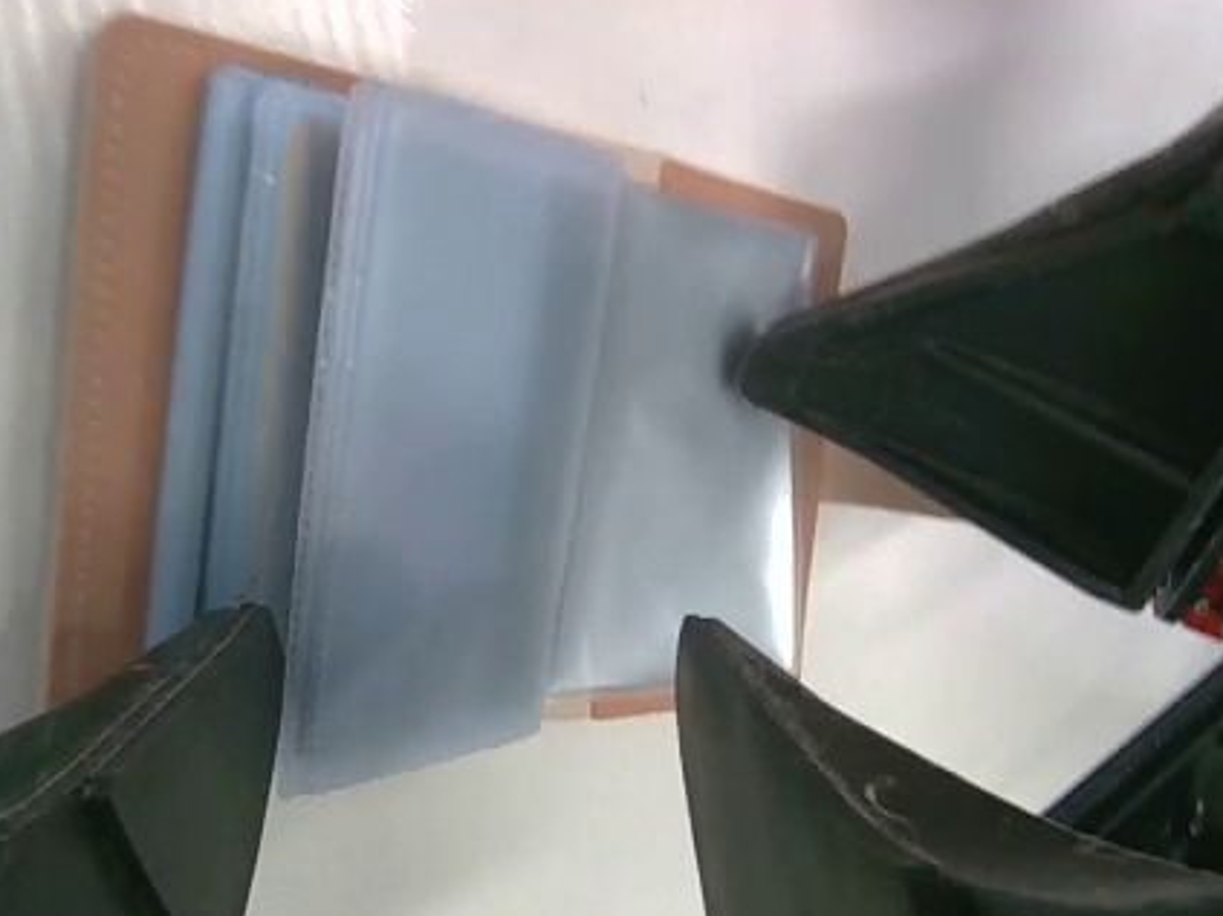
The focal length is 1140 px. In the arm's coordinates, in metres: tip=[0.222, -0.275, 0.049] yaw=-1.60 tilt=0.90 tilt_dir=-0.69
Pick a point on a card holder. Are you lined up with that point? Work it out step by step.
Card holder: pixel (472, 247)
Spot straight below the gripper: (359, 574)
Gap right in the picture ≈ 0.019 m
Gap up in the picture ≈ 0.048 m
Picture right, in the arm's axes = (cos(yaw), sin(yaw)) = (cos(-1.60), sin(-1.60)) = (-0.029, -1.000)
Picture up, in the arm's axes = (-sin(yaw), cos(yaw)) = (1.000, -0.029)
Move = gap right × picture right + gap up × picture up = 0.019 × (-0.029, -1.000) + 0.048 × (1.000, -0.029) = (0.047, -0.020) m
Goal = tip + move = (0.222, -0.275) + (0.047, -0.020) = (0.269, -0.295) m
Distance to move = √(0.047² + (-0.020)²) = 0.051 m
Lined up (within 0.02 m)? 0.051 ≥ 0.02, so no
